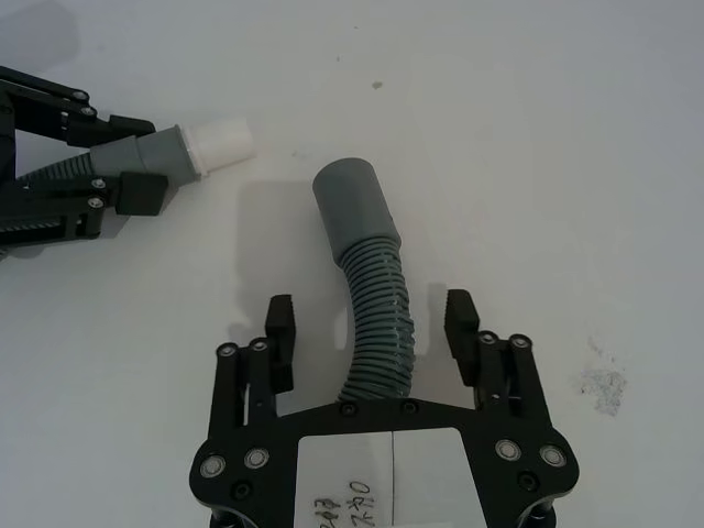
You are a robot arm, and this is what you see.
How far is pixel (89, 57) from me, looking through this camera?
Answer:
about 216mm
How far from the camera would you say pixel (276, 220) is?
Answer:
about 175mm
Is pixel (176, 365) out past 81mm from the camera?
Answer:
yes
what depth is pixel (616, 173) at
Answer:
about 172mm
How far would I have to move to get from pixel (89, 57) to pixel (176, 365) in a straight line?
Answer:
about 168mm
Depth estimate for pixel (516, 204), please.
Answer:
about 169mm
